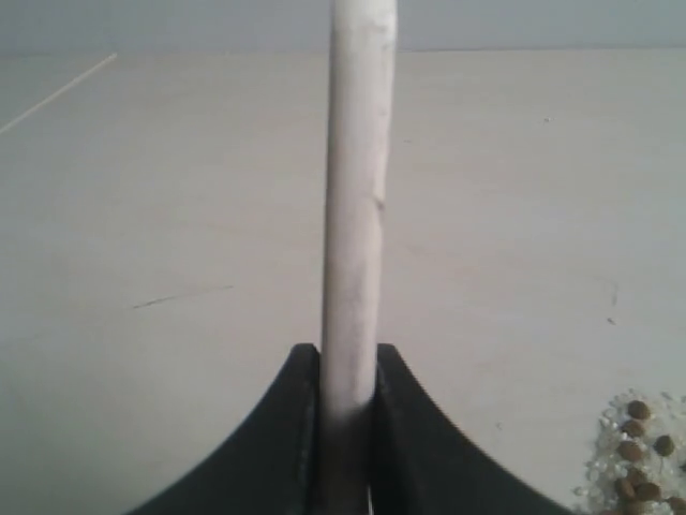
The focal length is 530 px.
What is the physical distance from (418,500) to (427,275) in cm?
23.9

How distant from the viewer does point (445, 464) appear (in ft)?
0.24

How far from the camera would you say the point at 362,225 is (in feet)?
0.28

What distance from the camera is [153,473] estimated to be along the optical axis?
241mm

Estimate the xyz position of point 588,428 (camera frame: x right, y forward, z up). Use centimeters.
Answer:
(10.2, 21.9, -7.9)

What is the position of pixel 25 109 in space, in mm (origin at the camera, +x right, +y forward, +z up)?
(-357, 602, 144)

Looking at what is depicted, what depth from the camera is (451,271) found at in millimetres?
298

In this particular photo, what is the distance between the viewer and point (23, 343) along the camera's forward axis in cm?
32.1

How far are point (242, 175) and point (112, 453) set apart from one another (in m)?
0.22

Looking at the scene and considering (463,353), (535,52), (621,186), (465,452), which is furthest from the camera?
(535,52)

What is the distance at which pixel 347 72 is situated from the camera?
0.257 feet

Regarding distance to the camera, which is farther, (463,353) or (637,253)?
(637,253)

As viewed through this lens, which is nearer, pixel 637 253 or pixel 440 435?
pixel 440 435

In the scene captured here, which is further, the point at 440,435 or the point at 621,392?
the point at 621,392

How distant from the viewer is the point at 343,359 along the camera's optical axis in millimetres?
90

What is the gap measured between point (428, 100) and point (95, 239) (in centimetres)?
28.5

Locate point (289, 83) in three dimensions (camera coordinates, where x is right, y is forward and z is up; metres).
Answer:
(-0.051, 0.527, 0.153)

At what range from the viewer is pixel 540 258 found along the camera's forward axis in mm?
293

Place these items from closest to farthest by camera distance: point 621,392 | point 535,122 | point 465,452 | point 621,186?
point 465,452 < point 621,392 < point 621,186 < point 535,122

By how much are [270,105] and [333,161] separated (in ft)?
1.43

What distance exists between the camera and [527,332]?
259 millimetres

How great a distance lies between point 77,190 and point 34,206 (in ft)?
0.12

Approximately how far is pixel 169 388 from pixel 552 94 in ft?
1.14
